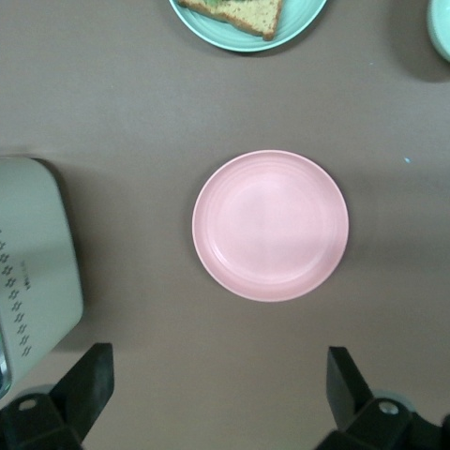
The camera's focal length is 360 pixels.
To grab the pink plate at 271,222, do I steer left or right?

right

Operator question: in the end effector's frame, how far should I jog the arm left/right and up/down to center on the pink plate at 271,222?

1.8 inches to the right, 1.7 inches up

